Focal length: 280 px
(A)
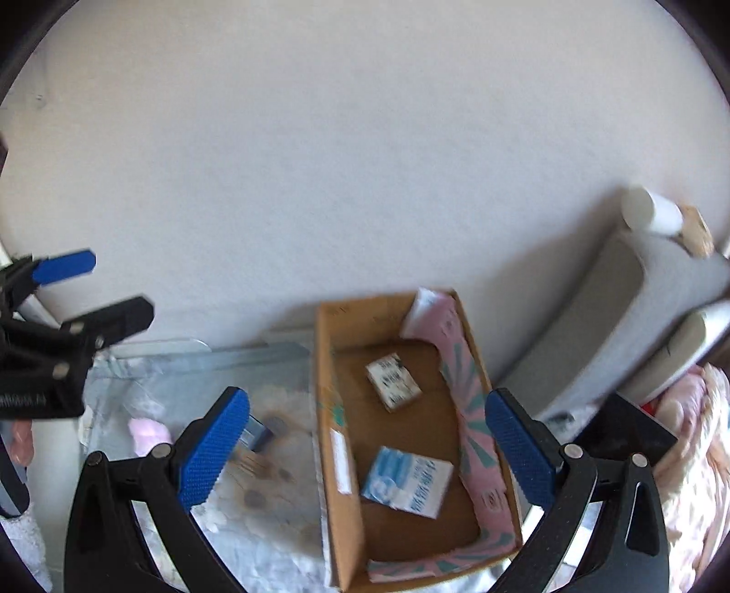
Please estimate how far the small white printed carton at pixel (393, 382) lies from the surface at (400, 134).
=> 267 millimetres
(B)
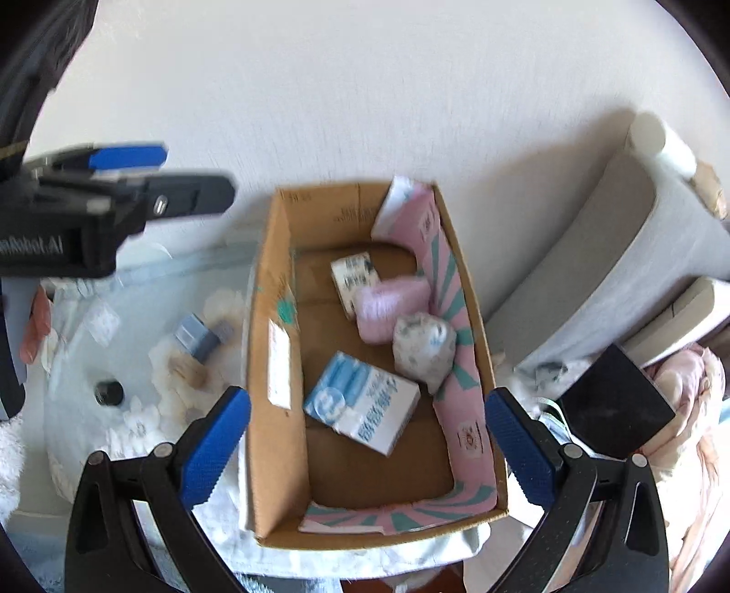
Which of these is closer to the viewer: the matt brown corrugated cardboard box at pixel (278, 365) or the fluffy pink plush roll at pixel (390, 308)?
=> the matt brown corrugated cardboard box
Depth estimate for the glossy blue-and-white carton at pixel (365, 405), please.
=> 215 millimetres
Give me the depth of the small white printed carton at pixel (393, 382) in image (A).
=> 323 millimetres
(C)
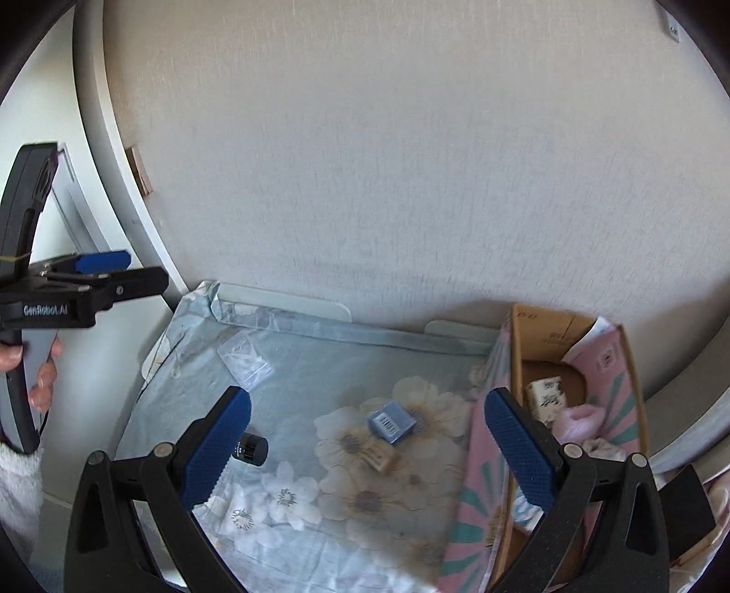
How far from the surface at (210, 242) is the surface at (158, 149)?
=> 157 millimetres
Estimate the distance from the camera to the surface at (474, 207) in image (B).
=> 342 millimetres
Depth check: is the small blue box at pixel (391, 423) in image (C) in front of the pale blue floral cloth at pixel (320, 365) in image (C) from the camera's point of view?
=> yes
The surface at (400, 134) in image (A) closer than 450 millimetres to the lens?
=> yes
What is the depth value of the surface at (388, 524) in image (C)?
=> 217 millimetres
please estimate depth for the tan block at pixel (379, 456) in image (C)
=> 271 millimetres
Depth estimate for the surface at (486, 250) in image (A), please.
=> 302 millimetres
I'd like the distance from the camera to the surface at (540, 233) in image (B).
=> 392 millimetres
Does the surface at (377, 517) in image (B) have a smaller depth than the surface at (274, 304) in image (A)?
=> yes
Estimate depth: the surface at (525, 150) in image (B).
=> 257 millimetres
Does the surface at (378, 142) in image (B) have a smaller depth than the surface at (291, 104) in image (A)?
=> no
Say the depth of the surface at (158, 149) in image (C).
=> 234 millimetres
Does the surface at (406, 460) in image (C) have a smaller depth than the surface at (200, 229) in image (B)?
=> yes
